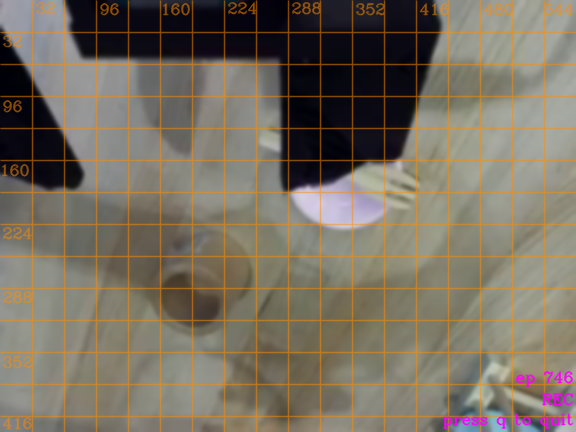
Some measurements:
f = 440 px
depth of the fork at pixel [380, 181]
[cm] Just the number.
29.2
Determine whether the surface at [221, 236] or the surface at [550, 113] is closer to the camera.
surface at [550, 113]
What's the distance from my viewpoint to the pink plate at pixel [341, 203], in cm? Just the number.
31.7
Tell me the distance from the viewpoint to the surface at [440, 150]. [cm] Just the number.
29.7
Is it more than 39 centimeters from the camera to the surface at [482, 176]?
No
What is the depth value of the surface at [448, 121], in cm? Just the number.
29.0
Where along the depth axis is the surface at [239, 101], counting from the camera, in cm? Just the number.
30.9
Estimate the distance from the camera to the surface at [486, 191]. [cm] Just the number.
30.2
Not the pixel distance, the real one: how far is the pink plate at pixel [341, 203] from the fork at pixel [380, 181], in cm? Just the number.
3.6
